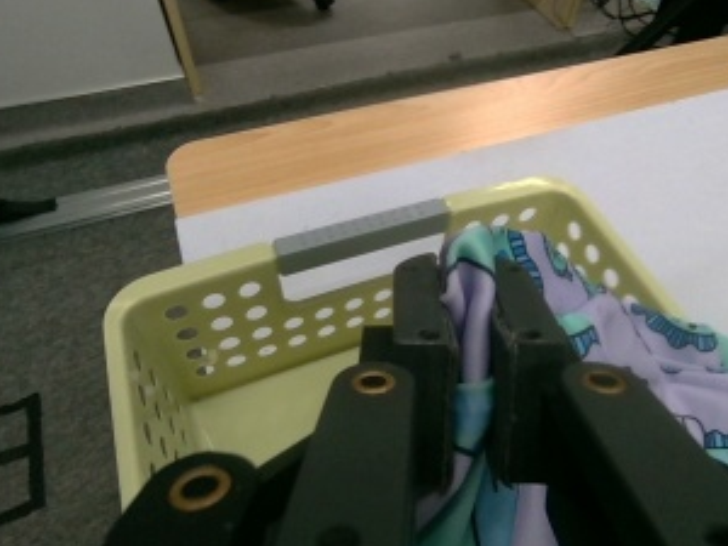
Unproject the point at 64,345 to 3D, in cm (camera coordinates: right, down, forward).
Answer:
(-53.3, 13.0, 98.0)

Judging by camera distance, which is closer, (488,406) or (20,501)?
(488,406)

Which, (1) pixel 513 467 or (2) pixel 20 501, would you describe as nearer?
(1) pixel 513 467

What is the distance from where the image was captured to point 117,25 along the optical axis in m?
1.18

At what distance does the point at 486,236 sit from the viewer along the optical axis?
4.59 inches

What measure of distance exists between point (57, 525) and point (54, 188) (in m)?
0.72

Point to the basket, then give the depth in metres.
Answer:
(253, 311), 0.246 metres

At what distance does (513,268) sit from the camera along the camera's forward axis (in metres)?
0.11

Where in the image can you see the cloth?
(605, 343)

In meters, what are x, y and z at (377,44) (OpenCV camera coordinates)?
(0.042, -0.672, 1.546)

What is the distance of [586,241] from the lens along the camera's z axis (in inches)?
9.50

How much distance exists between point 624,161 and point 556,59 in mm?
1338

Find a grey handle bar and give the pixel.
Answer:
[362,236]

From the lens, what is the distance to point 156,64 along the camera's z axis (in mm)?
1273

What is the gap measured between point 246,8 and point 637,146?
5.108 feet

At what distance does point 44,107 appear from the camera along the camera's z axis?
48.98 inches

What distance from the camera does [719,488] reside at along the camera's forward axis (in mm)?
50

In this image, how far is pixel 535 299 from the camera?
0.09m

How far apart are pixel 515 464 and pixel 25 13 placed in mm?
1342

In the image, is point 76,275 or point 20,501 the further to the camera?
point 76,275
